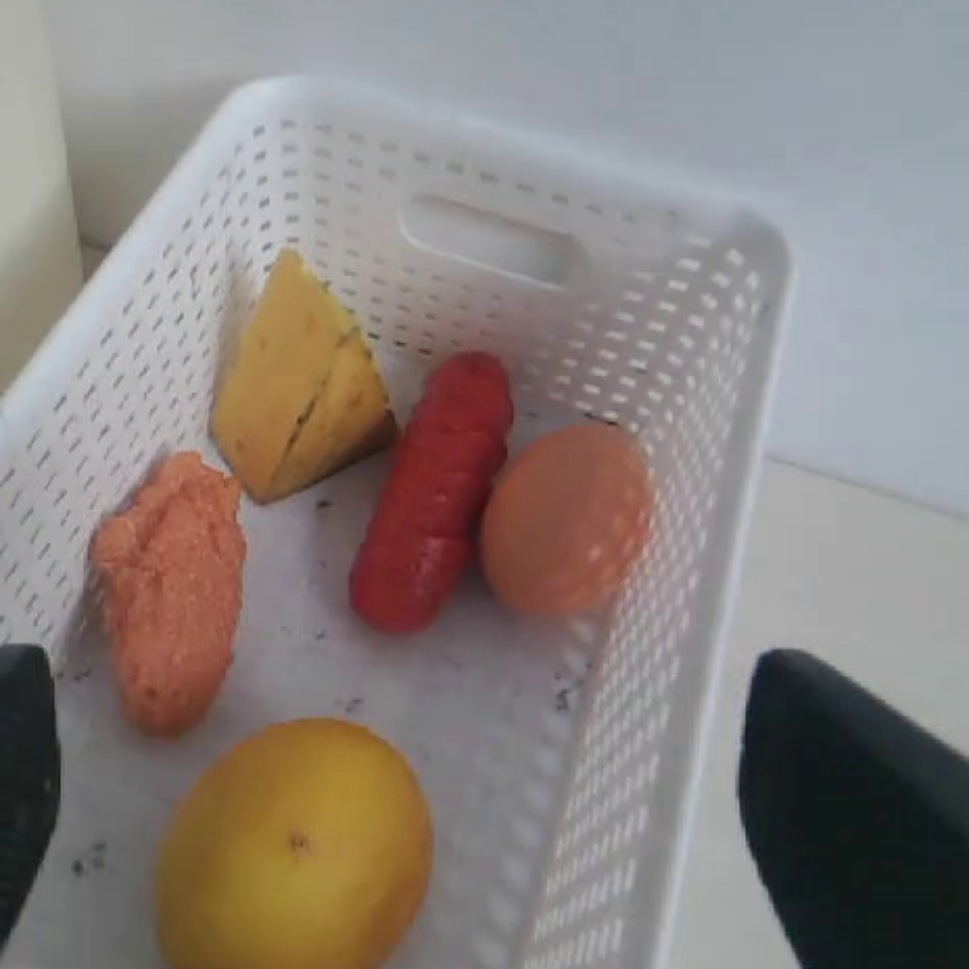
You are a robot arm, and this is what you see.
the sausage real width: 3 cm
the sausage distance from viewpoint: 27 cm
